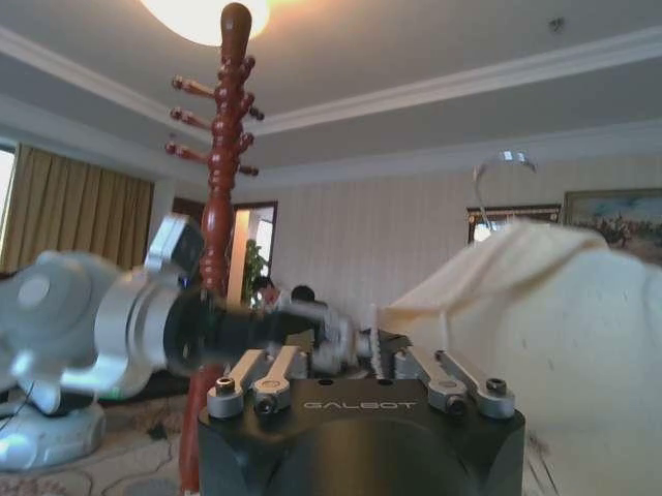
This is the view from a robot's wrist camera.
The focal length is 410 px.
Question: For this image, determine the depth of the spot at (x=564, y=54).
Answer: 99.2 inches.

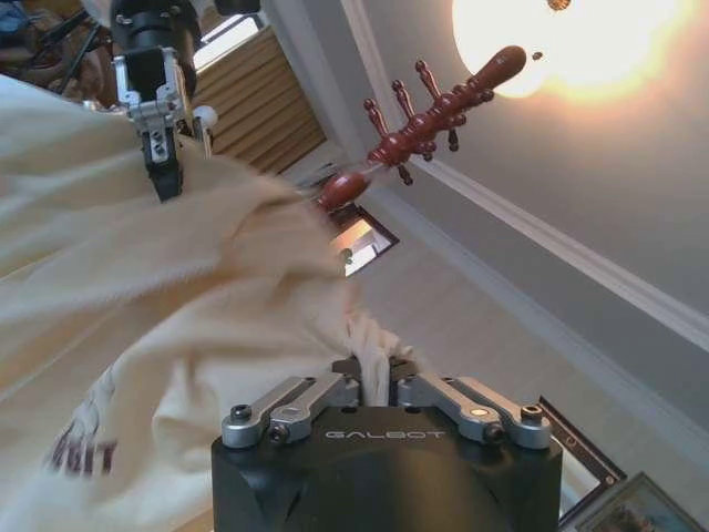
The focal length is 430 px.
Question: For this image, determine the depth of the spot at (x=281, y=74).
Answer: 206.6 inches.

